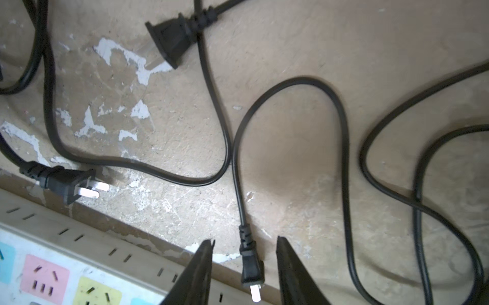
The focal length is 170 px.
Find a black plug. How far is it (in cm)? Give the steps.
Position in the image: (174, 35)
Edges: (157, 47), (217, 16)
Apparent size = √((217 - 157)² + (47 - 16)²) = 68 px
Actual size ≈ 4.5 cm
Distance from the camera = focal length · actual size / apparent size = 170 · 4.5 / 68 = 11.2 cm
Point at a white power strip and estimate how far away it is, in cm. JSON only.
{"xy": [65, 264], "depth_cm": 12.7}
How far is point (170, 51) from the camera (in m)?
0.12
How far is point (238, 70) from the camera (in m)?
0.13
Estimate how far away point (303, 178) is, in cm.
14.4
